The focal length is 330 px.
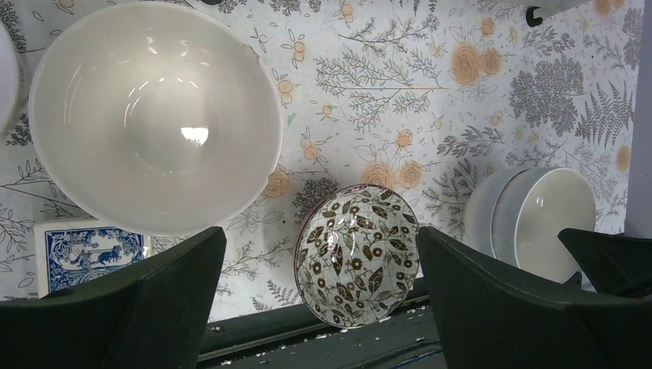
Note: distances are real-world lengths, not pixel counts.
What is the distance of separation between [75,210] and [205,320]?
168 mm

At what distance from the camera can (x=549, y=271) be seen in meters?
0.338

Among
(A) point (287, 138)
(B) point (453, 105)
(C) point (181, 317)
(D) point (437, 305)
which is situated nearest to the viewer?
(C) point (181, 317)

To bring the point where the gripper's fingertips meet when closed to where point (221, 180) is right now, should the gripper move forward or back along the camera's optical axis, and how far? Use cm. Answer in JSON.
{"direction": "forward", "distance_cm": 5.6}

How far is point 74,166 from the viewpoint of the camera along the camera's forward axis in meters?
0.162

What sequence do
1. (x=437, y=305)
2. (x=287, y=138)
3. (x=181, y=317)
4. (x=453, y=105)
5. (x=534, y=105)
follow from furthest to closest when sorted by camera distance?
(x=534, y=105) → (x=453, y=105) → (x=287, y=138) → (x=437, y=305) → (x=181, y=317)

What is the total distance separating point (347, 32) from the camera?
0.301m

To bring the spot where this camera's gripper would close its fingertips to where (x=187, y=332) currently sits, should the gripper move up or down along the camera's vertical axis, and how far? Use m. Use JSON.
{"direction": "down", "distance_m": 0.029}

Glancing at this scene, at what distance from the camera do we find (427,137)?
352 millimetres

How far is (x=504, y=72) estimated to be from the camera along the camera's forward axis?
0.392 metres

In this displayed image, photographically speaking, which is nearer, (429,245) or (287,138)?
(429,245)

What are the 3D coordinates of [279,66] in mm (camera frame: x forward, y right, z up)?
(278, -41, 103)

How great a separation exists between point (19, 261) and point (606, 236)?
0.476 m

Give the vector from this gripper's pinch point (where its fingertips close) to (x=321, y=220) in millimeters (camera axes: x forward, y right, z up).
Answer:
(144, -4, -10)

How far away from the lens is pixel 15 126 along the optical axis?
21.0cm

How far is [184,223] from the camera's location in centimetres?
17.9

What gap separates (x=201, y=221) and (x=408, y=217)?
17.2 centimetres

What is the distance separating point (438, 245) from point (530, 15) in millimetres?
414

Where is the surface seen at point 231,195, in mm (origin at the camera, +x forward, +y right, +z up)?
(193, -56, -4)

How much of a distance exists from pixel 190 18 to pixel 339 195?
16.6cm

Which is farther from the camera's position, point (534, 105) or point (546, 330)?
point (534, 105)

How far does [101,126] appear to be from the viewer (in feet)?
0.608

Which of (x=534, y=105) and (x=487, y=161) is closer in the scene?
(x=487, y=161)

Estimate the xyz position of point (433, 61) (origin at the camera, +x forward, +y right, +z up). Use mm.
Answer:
(345, 111, 133)

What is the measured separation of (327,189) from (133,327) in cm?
23.7

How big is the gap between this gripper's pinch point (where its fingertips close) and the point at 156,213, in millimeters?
97

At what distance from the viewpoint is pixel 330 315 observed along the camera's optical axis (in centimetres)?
26.2
